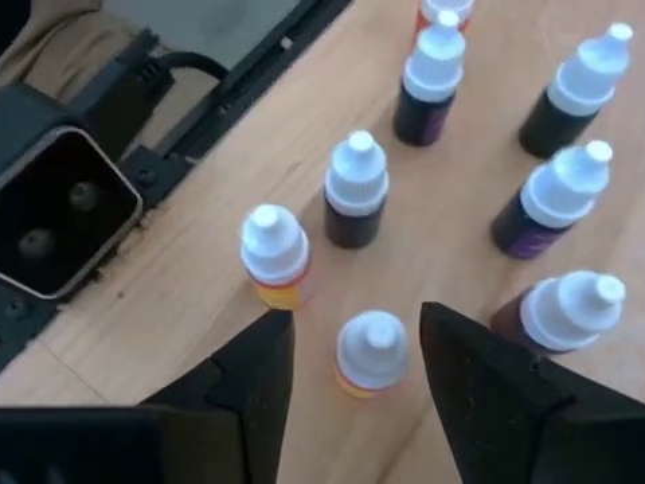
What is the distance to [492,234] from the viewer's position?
14.8 cm

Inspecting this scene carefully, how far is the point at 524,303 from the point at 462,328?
0.107 ft

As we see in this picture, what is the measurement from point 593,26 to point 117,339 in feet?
0.727

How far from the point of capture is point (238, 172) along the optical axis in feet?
0.519

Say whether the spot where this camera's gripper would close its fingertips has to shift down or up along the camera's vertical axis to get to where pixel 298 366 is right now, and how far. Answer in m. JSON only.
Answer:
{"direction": "down", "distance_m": 0.019}

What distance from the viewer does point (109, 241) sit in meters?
0.137

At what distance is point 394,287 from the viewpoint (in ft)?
0.462

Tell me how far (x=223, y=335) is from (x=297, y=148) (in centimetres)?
7.2

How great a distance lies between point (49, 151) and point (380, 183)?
8.4cm

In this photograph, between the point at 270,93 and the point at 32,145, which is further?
the point at 270,93

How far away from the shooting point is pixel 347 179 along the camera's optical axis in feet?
0.368

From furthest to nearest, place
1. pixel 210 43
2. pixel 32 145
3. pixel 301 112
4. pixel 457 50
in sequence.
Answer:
1. pixel 210 43
2. pixel 301 112
3. pixel 457 50
4. pixel 32 145

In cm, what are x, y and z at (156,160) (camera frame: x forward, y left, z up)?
(15.8, 6.0, 3.0)

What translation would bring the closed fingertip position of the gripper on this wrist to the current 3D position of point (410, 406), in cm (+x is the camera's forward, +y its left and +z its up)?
(1.7, -1.7, -2.9)

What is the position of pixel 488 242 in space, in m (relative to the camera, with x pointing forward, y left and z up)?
(0.146, -0.056, 0.000)

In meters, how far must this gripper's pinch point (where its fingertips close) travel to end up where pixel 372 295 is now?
0.031

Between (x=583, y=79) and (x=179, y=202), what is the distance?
13.4 cm

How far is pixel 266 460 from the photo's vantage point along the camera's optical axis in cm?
7.5

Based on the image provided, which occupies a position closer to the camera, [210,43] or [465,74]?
[465,74]

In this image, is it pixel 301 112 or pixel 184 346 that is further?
pixel 301 112

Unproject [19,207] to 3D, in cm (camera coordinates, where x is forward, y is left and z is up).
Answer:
(10.6, 7.5, 0.8)

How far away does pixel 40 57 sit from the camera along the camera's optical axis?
0.453m

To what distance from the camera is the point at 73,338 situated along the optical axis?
0.135 meters

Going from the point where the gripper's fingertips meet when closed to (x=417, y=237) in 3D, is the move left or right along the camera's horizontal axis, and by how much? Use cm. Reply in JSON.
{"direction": "right", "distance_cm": 2.3}

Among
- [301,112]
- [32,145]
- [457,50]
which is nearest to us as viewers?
[32,145]

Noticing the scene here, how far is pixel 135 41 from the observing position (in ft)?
0.442

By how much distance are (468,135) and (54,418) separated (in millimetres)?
159
